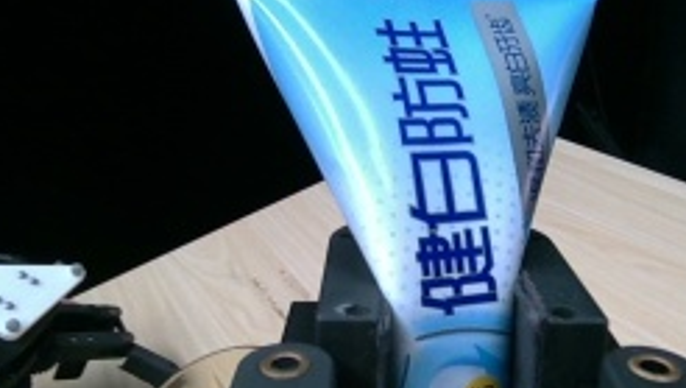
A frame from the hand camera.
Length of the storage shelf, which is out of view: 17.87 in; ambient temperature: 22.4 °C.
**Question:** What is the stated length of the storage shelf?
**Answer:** The stated length of the storage shelf is 17.87 in.

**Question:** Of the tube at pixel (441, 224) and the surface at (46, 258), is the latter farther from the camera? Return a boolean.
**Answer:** True

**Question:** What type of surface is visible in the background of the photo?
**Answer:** A light wood-grain surface

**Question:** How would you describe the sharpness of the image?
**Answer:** Somewhat soft and low in resolution

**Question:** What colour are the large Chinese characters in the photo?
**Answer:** The large Chinese characters are dark blue.

